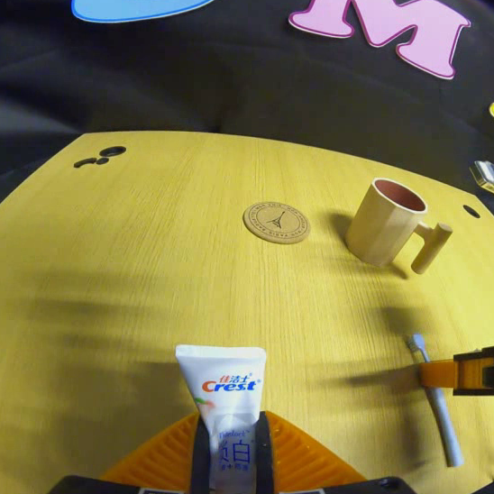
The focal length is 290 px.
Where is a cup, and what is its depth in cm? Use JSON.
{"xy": [391, 213], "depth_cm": 27.5}
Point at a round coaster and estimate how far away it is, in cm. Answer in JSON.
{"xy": [275, 222], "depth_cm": 37.1}
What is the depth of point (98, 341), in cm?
23.5
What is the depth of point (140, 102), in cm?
46.9
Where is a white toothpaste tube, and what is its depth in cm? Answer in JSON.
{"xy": [223, 370], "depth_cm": 11.2}
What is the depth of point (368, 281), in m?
0.326
